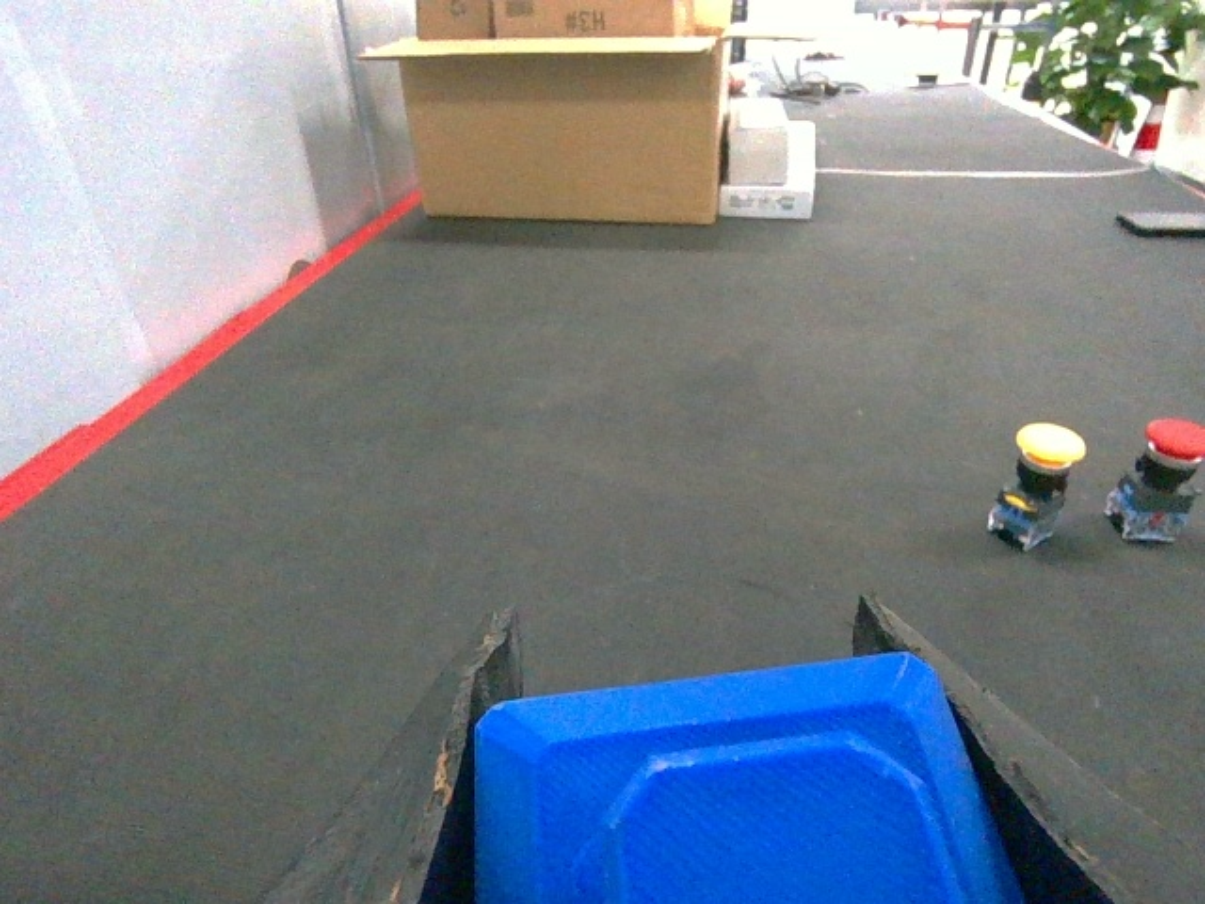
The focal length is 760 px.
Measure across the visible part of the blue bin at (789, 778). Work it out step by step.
Actual size ≈ 4.5 cm
Opposite edges: (477, 778), (974, 778)
Size in pixels = 974 - 477 = 497 px
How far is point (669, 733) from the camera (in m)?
0.064
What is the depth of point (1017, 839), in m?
0.064
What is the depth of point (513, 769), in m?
0.069
